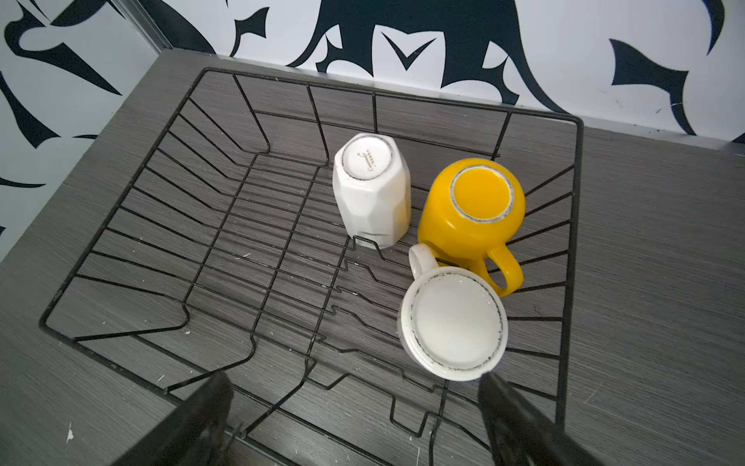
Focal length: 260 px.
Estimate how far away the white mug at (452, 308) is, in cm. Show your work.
Actual size ≈ 8.0 cm
Edges: (420, 364), (473, 273)
Apparent size = √((473 - 420)² + (364 - 273)²) = 105 px
Distance = focal length × actual size / apparent size = 260 × 8.0 / 105 = 19.8 cm
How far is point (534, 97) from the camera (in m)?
0.398
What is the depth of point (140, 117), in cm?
52.2
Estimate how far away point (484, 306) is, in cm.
20.5
